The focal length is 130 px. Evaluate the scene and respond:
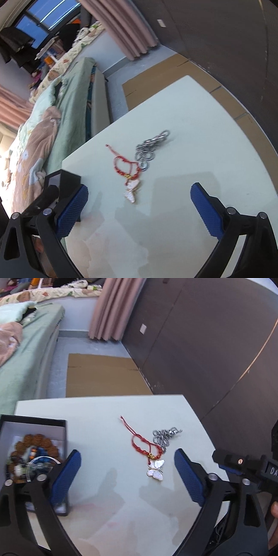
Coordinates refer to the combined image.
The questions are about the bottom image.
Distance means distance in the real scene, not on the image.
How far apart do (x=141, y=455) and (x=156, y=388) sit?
910 millimetres

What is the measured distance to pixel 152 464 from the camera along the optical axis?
0.228 m

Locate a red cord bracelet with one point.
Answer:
(142, 445)

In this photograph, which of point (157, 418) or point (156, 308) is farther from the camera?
point (156, 308)

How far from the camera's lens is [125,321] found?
1.275 meters

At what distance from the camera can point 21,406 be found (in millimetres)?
178

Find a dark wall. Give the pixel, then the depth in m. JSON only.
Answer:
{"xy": [212, 342], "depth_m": 0.589}

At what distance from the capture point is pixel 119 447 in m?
0.223

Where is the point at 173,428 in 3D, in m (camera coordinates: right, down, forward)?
(0.082, 0.028, 0.303)

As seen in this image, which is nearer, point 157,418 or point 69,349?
point 157,418

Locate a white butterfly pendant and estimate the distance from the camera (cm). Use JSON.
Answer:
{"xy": [156, 467], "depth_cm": 22.5}

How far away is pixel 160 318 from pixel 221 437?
3.418ft

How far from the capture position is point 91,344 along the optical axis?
1.297 meters

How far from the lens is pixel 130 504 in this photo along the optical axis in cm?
17.1

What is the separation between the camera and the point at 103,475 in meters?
0.183

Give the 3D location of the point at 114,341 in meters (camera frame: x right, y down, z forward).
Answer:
(-0.311, -1.025, 1.547)

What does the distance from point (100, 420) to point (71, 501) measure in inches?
6.09

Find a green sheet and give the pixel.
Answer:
(9, 374)

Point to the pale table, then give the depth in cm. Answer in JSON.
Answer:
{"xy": [105, 491], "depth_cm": 16.9}

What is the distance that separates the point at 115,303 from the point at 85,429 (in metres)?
1.479

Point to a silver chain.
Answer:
(164, 436)

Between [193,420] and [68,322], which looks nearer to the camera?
[193,420]

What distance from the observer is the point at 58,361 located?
3.042 feet
